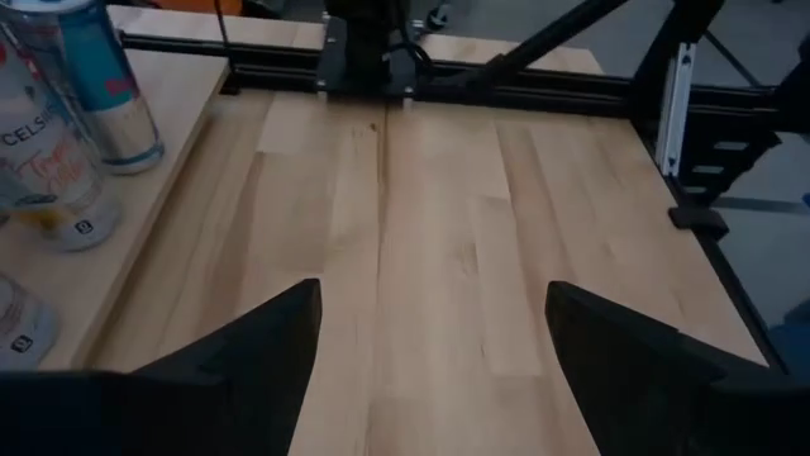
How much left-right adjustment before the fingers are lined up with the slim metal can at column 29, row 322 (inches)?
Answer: 9.1 to the left
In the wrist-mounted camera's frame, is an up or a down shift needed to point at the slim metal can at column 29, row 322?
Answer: down
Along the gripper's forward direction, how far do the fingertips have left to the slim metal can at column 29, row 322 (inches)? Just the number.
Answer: 4.2
